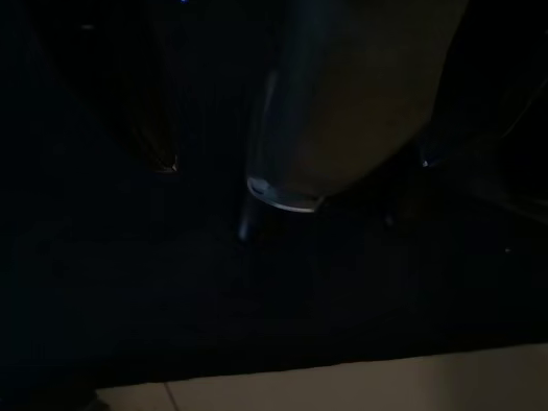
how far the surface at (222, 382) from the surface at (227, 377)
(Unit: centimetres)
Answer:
1.0 cm
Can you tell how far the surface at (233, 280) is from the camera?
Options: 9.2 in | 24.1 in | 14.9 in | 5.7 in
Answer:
24.1 in
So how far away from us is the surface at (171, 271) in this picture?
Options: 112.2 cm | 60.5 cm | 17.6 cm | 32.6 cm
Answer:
60.5 cm
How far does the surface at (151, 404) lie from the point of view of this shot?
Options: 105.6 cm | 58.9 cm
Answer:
58.9 cm
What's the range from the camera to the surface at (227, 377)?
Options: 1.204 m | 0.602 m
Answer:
0.602 m
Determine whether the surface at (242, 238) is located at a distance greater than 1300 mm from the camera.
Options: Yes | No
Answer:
No
